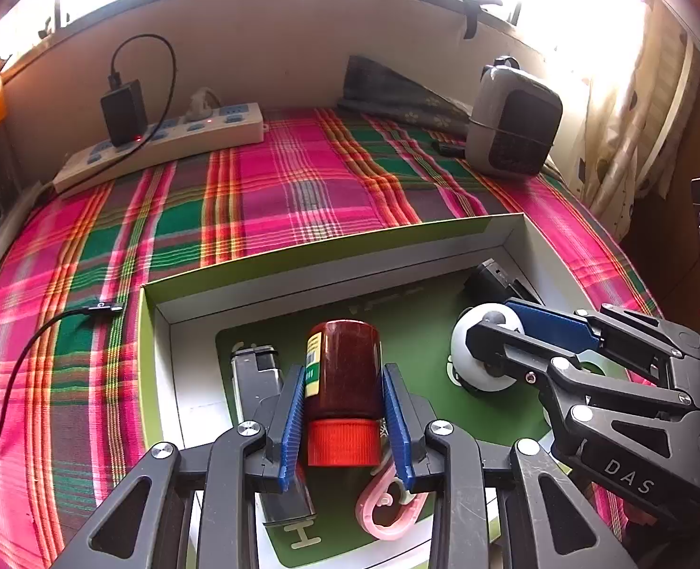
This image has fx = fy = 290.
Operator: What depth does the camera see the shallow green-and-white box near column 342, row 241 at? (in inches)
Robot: ~5.5 in.
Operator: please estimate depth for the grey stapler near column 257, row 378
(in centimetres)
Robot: ~11.5 cm.
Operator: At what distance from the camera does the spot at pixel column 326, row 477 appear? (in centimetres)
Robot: ~10.1 cm.
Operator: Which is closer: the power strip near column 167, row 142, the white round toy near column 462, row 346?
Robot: The white round toy.
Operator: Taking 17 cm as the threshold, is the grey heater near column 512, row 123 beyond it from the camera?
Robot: Yes.
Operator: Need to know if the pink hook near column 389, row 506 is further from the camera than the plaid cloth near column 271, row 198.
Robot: No.
